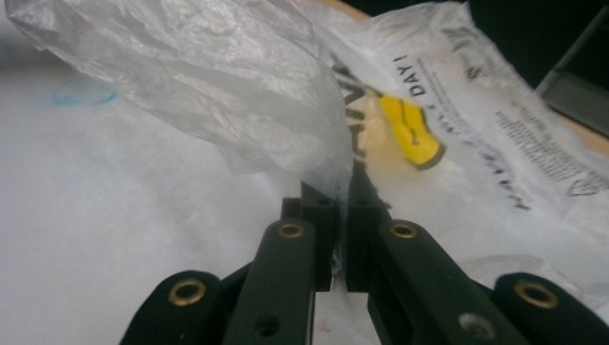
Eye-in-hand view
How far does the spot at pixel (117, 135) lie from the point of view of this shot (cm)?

23.8 cm.

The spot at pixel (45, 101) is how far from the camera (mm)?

253 mm.

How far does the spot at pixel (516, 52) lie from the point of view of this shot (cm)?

147.2 cm.

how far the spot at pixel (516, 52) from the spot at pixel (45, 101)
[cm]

179.9 cm.

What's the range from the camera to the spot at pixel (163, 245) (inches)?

7.2 in.

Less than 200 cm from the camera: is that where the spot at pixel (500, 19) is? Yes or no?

Yes.

